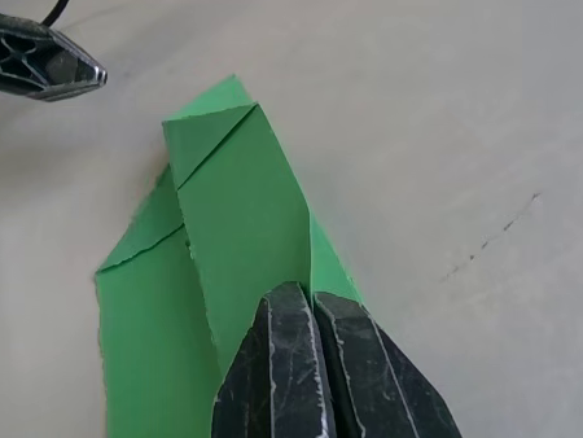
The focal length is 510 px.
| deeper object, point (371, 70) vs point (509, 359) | Point (371, 70). |
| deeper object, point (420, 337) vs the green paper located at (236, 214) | The green paper located at (236, 214). |
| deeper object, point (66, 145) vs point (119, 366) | Point (66, 145). |
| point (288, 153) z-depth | 152 mm. |
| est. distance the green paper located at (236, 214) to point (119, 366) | 53 mm. |
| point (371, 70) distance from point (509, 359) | 103 mm. |
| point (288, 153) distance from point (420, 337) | 71 mm. |
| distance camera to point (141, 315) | 147 mm. |
